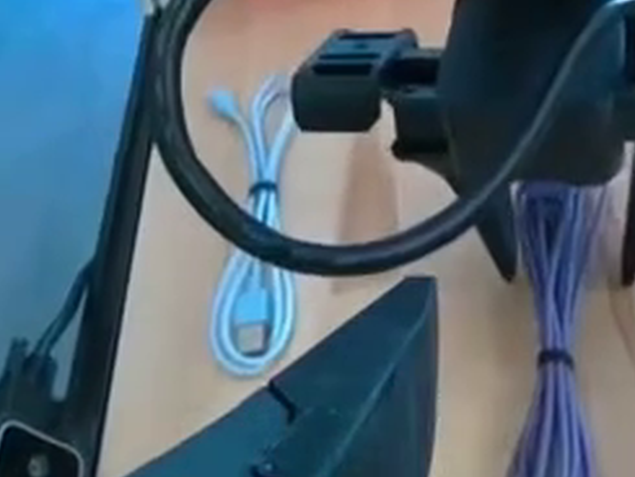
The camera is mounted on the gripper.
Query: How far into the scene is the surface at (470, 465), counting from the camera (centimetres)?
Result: 30.8 cm
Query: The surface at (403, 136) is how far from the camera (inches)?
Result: 11.7 in
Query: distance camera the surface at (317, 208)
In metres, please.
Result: 0.408 m
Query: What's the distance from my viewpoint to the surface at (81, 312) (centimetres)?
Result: 43.5 cm
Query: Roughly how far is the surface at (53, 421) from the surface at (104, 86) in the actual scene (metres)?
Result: 1.890 m
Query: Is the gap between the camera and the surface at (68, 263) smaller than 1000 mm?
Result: no
